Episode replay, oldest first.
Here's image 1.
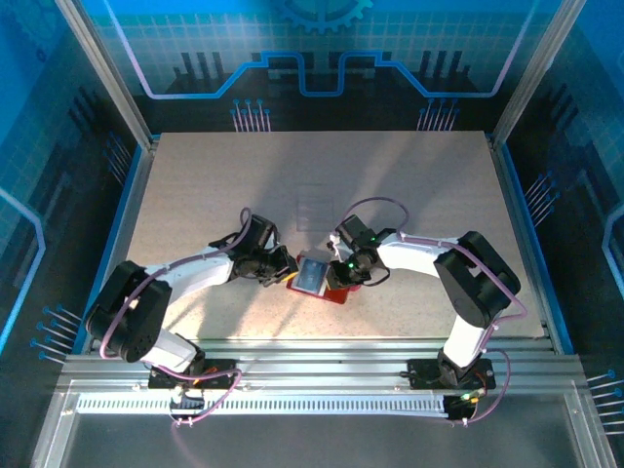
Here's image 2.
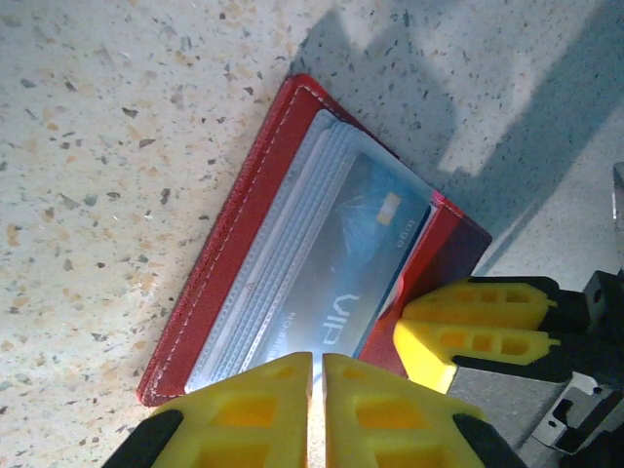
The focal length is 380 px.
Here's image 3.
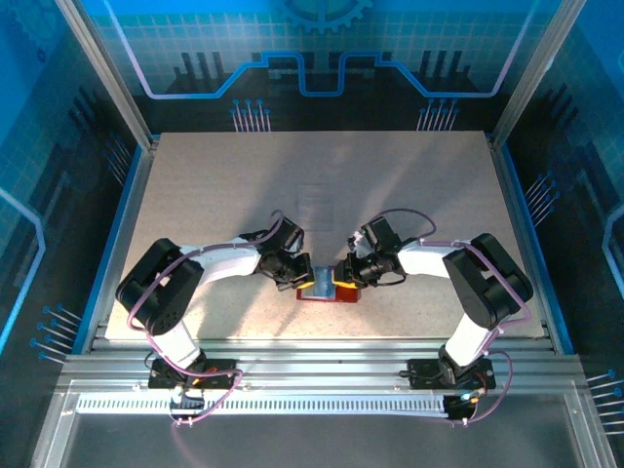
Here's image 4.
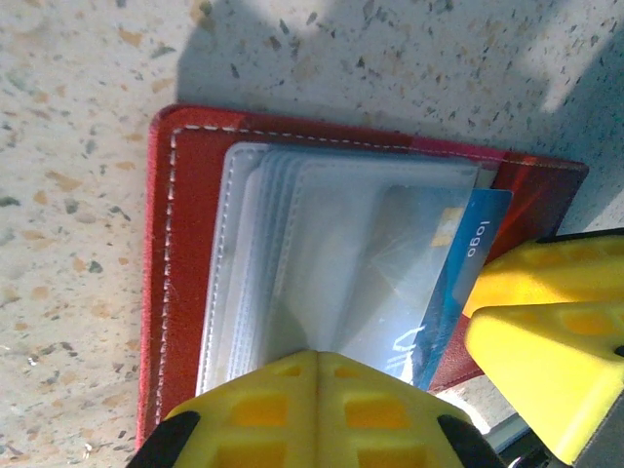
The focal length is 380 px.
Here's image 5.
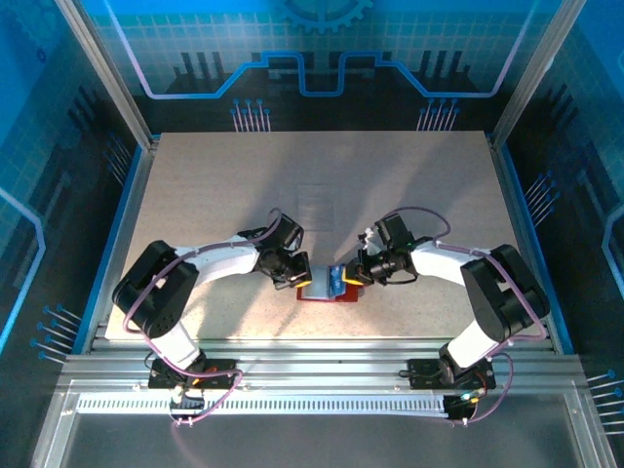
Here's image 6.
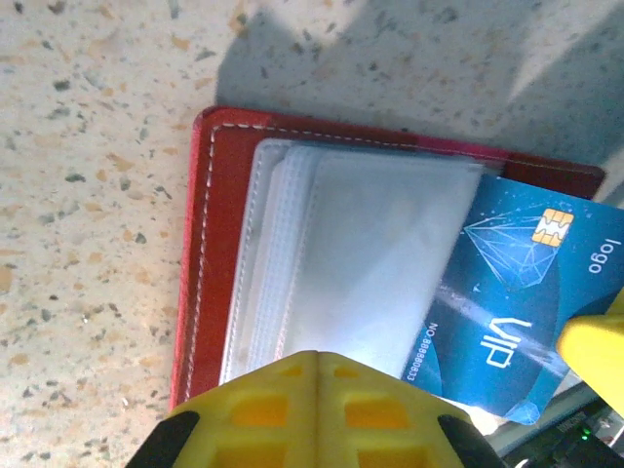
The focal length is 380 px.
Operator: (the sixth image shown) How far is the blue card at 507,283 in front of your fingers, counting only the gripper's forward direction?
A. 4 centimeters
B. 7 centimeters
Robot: A.
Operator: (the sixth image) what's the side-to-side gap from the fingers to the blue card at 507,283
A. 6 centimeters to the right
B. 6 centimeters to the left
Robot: A.
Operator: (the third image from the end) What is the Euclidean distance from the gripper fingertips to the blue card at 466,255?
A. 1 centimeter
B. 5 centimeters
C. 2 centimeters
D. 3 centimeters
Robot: B.
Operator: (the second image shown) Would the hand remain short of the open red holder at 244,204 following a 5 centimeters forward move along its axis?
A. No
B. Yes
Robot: A.
